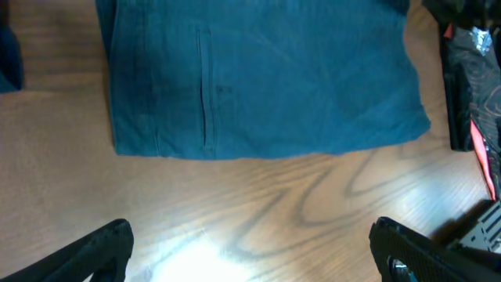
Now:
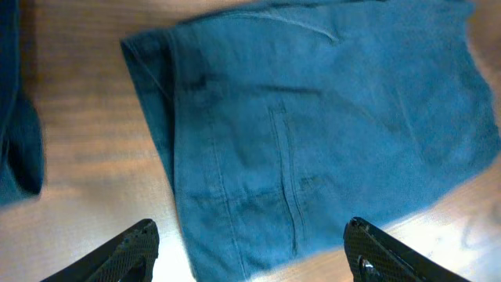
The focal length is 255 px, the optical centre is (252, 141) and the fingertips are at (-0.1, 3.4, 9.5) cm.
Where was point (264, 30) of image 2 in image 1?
out of view
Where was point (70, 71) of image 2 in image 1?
[35, 9]
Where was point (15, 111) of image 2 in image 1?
out of view
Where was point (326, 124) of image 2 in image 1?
[245, 50]
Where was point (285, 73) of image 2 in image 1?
[215, 10]
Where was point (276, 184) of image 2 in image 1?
[195, 85]
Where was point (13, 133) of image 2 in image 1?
out of view
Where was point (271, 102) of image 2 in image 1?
[199, 25]
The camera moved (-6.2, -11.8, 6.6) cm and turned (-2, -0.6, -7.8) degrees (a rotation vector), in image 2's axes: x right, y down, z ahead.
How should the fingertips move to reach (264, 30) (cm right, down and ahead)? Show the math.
Same point in image 1: out of view, so can't triangulate
Estimated depth ~ 24.9 cm
Right of the camera = (x - centre x) * depth / focal length = (264 - 252) * 24.9 / 255 = 1.2 cm
Down from the camera = (y - centre y) * depth / focal length = (30 - 141) * 24.9 / 255 = -10.8 cm
Offset = (right, down, depth) - fingertips = (1.2, -10.8, 24.9) - (-0.1, 3.4, 9.5) = (1.3, -14.2, 15.4) cm
Is that point where the fingertips would close? no
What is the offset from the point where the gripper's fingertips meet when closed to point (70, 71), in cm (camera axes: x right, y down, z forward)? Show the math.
Same point in image 1: (35, 9)
Lens distortion: small
Corrected for the turn = (35, 9) rotated by (2, 0.6, 7.8) degrees = (56, -30)
Shift in y = -30 - 71 = -101 px
Pixels from centre = -30 - 141 = -171 px
Depth = (focal length * move down - pixels from centre * move ahead) / shift = (255 * (-11.8) - (-171) * 6.6) / (-101) = (-3009 - (-1128.6)) / (-101) = -1880.4 / (-101) = 18.6 cm
Right of the camera ~ -13.5 cm
Down from the camera ~ -5.2 cm
Offset = (right, down, depth) - fingertips = (-13.5, -5.2, 18.6) - (-0.1, 3.4, 9.5) = (-13.4, -8.6, 9.1) cm
Is that point where the fingertips would close? no
